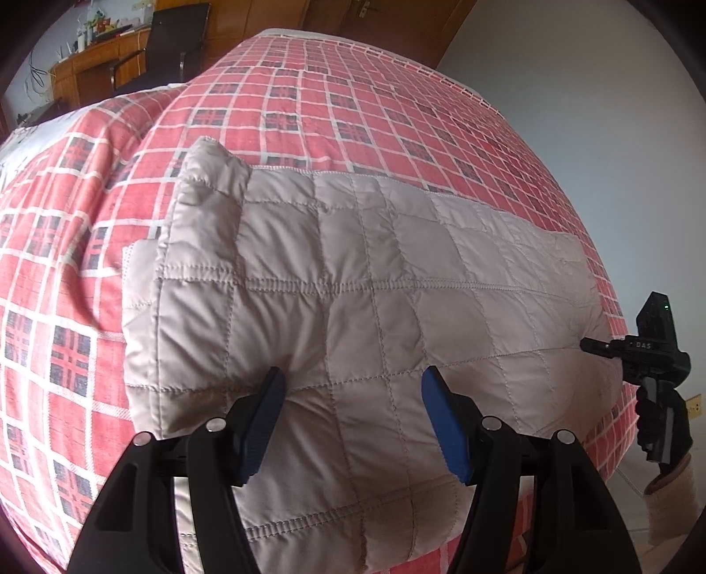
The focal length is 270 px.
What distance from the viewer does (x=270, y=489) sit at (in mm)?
84

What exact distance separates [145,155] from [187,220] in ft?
0.625

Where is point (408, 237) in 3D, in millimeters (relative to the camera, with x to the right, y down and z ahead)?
(36, -40, 168)

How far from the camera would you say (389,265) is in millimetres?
152

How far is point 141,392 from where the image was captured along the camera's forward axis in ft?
0.277

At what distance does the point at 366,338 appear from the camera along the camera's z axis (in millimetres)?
132

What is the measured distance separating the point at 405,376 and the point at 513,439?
2.82 inches

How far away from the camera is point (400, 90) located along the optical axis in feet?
1.471

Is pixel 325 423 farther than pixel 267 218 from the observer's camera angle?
No

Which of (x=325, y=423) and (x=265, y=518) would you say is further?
(x=325, y=423)

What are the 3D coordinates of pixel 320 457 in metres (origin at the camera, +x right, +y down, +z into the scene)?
(-0.014, 0.067, 0.101)

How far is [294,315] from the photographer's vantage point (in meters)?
0.123

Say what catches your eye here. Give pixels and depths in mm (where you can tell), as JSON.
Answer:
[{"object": "red plaid cover", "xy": [353, 101], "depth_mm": 348}, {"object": "beige quilted jacket", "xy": [374, 273], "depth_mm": 146}, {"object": "white wall", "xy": [574, 66]}, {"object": "black chair", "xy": [176, 40]}, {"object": "wooden desk", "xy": [101, 61]}]

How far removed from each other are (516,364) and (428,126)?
1.379ft

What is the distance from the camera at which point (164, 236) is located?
0.106 m

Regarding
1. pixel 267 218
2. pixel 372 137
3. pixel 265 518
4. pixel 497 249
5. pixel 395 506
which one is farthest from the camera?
pixel 372 137

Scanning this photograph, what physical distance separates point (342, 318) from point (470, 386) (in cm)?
8.3

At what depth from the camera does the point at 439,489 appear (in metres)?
0.105
